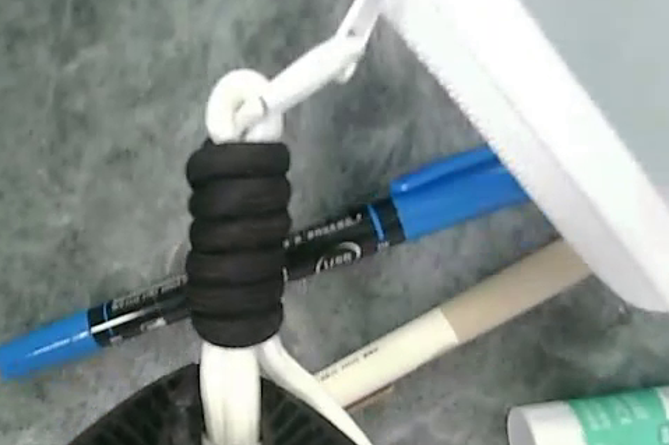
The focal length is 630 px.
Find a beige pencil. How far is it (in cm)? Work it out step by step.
Position in the image: (462, 320)
Edge pixels: (442, 304), (463, 342)
Span in the image = sqrt((463 - 442)^2 + (342 - 304)^2) = 43 px
Real span: about 1.1 cm
Distance from the camera = focal length * real span / span in the image = 630 * 1.1 / 43 = 16.1 cm
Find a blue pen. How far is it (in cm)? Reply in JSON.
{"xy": [138, 311], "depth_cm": 14.9}
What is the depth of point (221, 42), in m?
0.138
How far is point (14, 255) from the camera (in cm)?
15.1
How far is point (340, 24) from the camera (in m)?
0.137
